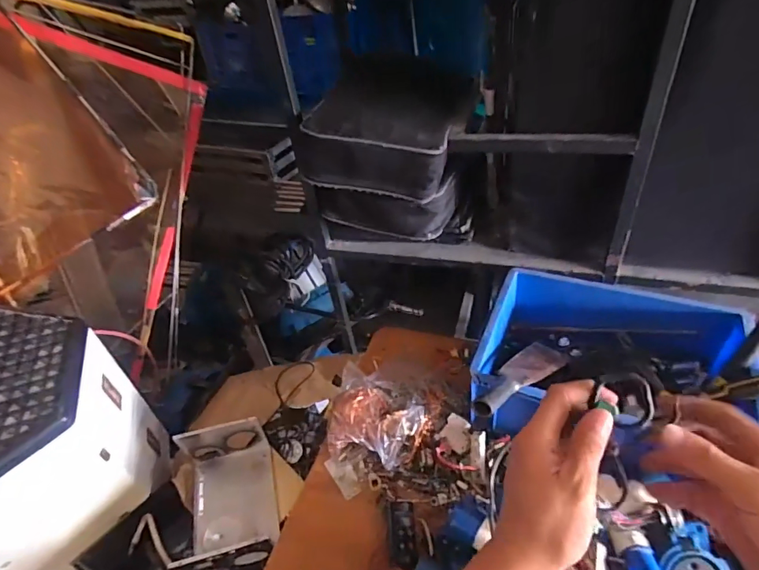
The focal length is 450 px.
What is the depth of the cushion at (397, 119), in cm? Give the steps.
Edge pixels: (302, 120), (443, 176)
Real size ≈ 36.5 cm
Size in the image = √((443 − 302)² + (176 − 120)²) = 152 px
Distance from the camera = focal length × real size / size in the image = 450 × 36.5 / 152 = 108.1 cm
